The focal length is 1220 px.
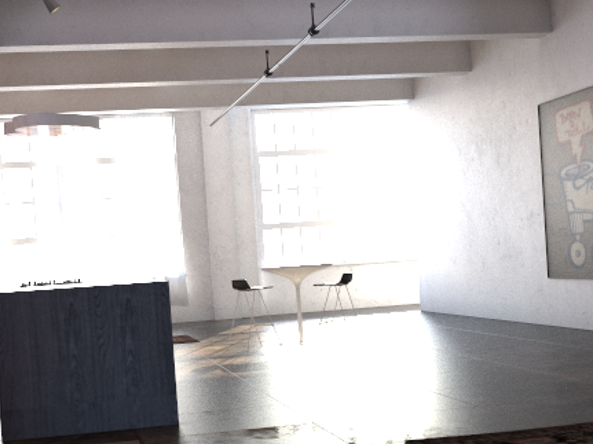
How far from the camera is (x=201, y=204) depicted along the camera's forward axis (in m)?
22.0

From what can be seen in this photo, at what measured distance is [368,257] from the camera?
22.8 meters

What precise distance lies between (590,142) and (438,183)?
564 centimetres

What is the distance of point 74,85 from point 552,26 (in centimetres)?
620

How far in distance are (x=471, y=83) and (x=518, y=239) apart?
2.66m

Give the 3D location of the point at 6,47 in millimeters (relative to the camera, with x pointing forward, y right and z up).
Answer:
(13189, -3064, 1835)

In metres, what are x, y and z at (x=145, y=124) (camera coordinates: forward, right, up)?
(21.85, -2.67, 1.71)

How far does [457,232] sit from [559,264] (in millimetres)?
3811

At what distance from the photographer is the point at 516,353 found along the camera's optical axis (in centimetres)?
1138

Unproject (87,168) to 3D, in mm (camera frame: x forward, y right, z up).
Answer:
(21643, -3655, 925)

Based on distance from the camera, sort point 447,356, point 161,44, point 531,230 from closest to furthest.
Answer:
point 447,356
point 161,44
point 531,230

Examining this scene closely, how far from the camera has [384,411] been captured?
7983mm

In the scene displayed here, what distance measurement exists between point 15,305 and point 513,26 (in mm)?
8121

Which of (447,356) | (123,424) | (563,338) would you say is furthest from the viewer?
(563,338)

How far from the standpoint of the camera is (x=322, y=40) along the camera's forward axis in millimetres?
13918

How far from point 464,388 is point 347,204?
547 inches

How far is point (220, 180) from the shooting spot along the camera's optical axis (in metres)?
21.9

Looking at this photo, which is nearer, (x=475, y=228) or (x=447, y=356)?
(x=447, y=356)

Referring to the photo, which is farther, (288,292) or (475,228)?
(288,292)

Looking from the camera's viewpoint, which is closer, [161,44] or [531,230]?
[161,44]

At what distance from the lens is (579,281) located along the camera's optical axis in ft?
45.4

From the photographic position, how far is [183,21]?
531 inches

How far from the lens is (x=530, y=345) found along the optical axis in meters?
12.2
